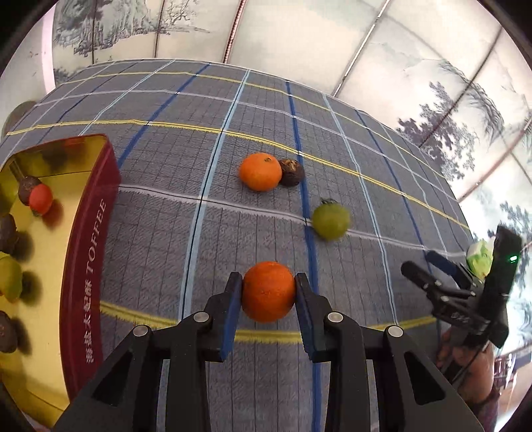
The range from the camera to the orange fruit near (x=268, y=291) is 4.0 in.
To fit around the green fruit near (x=331, y=222), the fingers should spread 1.5 in.
Between the grey plaid tablecloth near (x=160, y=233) and the green fruit near (x=331, y=222), the nearer to the camera turns out to be the grey plaid tablecloth.
By my estimate, the dark brown fruit near (x=292, y=173) is 8.2 in from the camera.
